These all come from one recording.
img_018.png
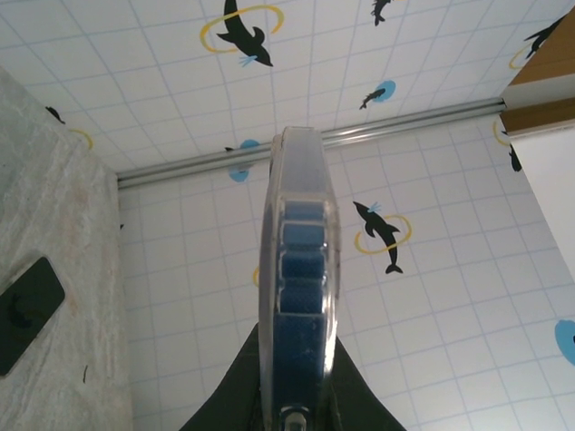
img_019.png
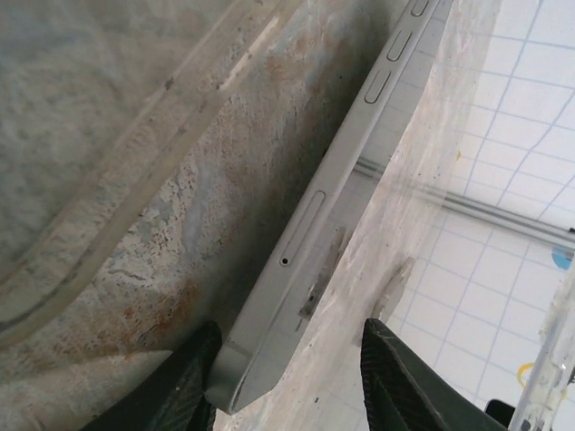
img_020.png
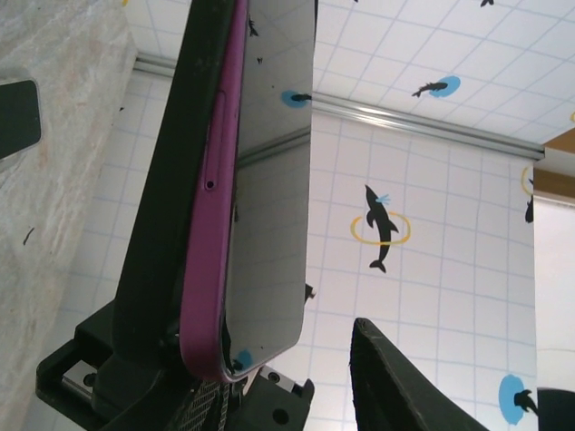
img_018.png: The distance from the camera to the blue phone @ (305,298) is 5.6 centimeters.
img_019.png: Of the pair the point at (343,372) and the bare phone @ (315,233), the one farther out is the point at (343,372).
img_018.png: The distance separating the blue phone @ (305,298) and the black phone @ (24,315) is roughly 47.5 centimeters.
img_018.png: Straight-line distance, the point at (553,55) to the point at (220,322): 134.5 centimeters.
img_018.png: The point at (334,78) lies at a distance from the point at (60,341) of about 62.8 centimeters.
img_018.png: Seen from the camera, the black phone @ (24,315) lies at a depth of 40.5 centimeters.
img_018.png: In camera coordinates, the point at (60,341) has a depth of 47.5 centimeters.
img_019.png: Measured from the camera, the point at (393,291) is 41.5 centimeters away.
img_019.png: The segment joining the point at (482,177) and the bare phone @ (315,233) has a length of 75.4 centimeters.
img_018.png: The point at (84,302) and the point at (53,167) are 21.6 centimeters apart.
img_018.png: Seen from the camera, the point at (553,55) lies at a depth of 117.5 centimeters.
